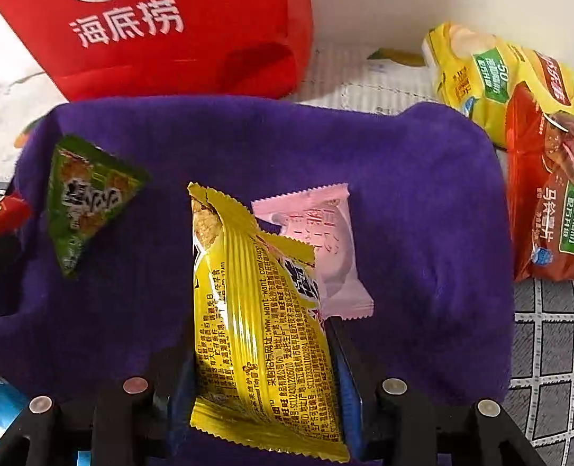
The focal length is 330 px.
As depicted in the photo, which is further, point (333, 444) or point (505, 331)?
point (505, 331)

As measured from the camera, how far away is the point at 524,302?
0.155 m

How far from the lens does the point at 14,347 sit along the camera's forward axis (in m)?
0.150

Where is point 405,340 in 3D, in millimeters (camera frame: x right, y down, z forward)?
(62, 55, 154)

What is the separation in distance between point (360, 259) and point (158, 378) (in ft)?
0.419

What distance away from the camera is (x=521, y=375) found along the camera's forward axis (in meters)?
0.139

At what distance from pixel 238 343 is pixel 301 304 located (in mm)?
23

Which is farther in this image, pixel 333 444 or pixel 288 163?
pixel 288 163

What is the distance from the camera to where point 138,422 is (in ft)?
0.198

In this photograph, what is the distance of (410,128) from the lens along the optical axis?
17.5cm

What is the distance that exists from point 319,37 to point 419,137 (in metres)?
0.170

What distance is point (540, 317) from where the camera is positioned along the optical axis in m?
0.150

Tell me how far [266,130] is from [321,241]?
0.079 m

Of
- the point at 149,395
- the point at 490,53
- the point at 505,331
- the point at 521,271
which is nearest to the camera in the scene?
the point at 149,395

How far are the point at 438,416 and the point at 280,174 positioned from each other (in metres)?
0.158

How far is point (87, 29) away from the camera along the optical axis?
0.543 ft

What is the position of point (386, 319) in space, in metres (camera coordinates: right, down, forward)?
(0.053, 0.045, 0.161)

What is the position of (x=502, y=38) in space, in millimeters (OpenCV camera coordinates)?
(177, -156, 185)

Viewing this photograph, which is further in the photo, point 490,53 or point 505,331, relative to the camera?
point 490,53

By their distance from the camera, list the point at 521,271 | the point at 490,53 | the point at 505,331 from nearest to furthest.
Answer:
the point at 505,331
the point at 521,271
the point at 490,53

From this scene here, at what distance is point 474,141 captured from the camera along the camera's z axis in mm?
158

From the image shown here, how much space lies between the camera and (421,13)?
231 mm

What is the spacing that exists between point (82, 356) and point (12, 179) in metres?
0.155
